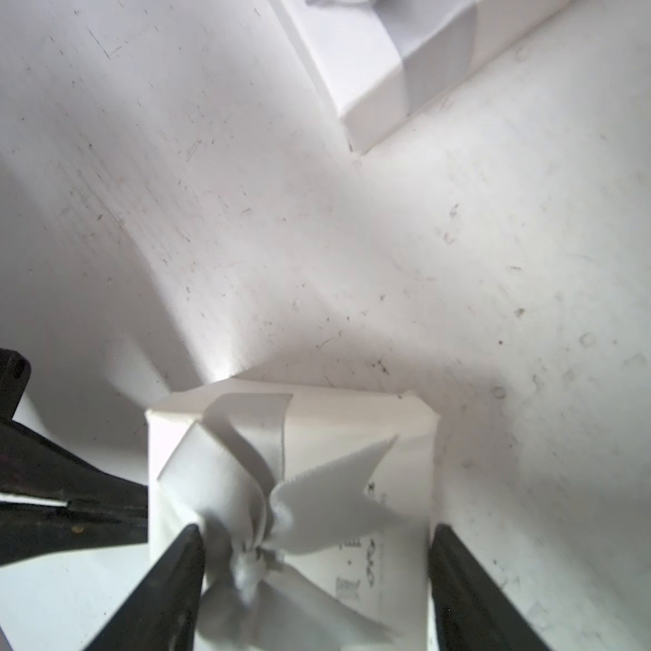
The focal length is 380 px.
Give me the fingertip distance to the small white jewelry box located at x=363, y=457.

Something like 0.024 m.

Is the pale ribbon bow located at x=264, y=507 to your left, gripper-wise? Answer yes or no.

yes

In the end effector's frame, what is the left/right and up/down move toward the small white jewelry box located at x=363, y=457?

You'd move 0.011 m to the right and 0.021 m up.

